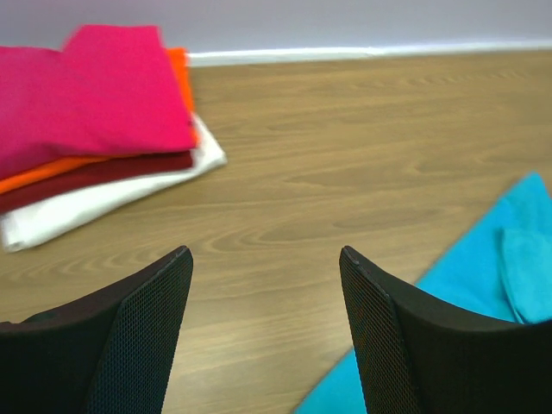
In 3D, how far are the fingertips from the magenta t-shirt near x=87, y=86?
34.3 cm
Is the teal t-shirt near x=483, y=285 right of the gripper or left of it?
right
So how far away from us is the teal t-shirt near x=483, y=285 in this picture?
39.8 cm
